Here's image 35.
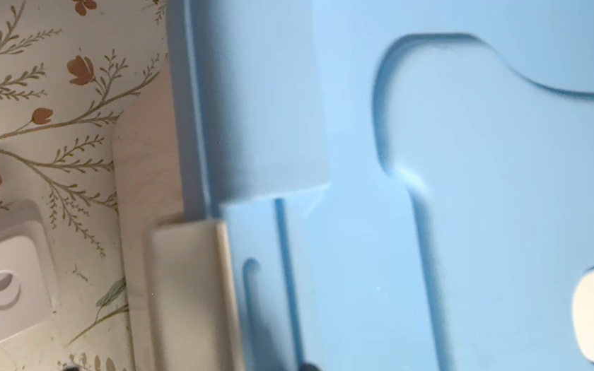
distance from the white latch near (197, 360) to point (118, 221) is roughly 17.7 cm
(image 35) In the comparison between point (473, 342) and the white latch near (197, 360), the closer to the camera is the white latch near (197, 360).
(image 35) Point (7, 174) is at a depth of 21.8 cm.
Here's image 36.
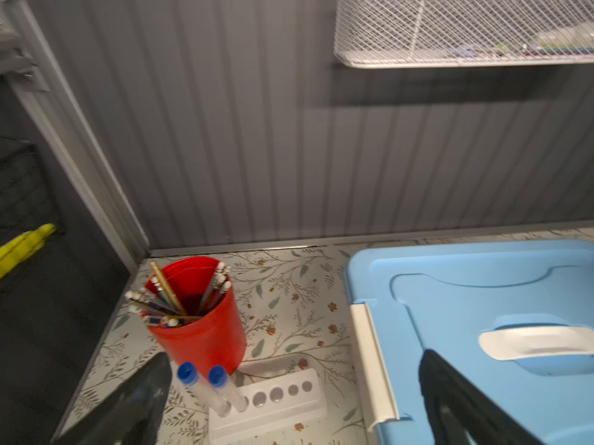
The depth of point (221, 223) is 56.8 cm.
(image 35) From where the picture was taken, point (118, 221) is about 25.4 cm away.
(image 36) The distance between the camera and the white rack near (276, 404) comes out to 30.7 cm.
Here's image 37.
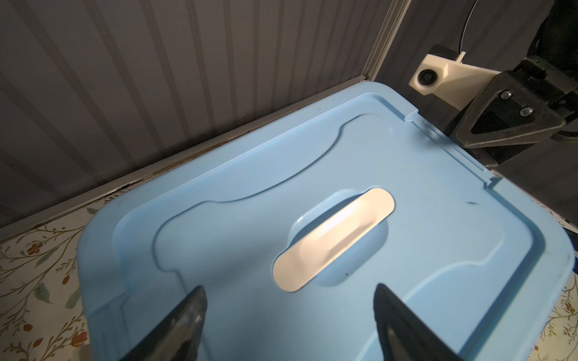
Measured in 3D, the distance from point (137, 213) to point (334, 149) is 17.7 cm.
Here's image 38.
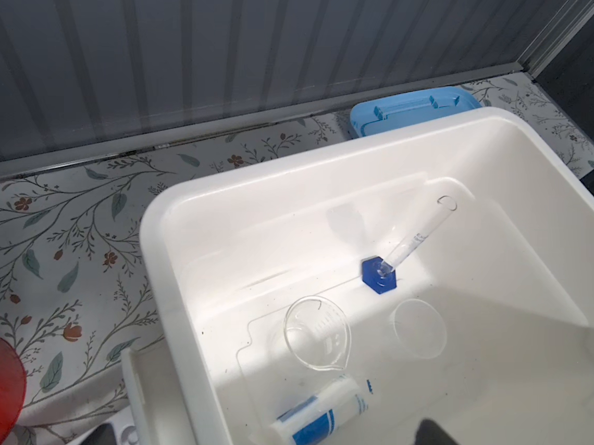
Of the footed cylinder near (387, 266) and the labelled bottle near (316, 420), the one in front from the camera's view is the labelled bottle.
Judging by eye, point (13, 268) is 31.1 cm from the camera.
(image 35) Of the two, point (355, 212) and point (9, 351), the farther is point (9, 351).
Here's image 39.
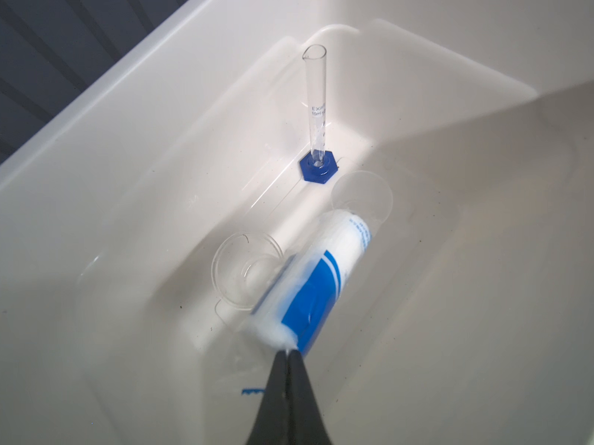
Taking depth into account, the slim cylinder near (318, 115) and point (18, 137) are 36.7 cm apart.
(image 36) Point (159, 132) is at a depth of 43.4 cm.
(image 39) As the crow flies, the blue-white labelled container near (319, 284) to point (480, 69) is 17.7 cm.
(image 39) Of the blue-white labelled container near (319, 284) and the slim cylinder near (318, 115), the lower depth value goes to the blue-white labelled container.
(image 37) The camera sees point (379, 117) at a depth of 23.2 cm.
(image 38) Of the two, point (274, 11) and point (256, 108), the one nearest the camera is point (274, 11).
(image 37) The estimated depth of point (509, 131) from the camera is 17.8 cm.
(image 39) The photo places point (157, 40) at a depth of 13.5 cm.
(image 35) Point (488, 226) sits 14.2 cm from the camera.
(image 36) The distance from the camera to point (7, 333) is 31.4 cm.
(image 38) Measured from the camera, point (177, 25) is 36.9 cm away.
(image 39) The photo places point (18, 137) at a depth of 29.1 cm.
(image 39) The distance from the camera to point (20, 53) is 25.2 cm.
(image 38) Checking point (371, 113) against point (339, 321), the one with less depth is point (339, 321).
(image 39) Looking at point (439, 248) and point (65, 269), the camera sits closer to point (65, 269).
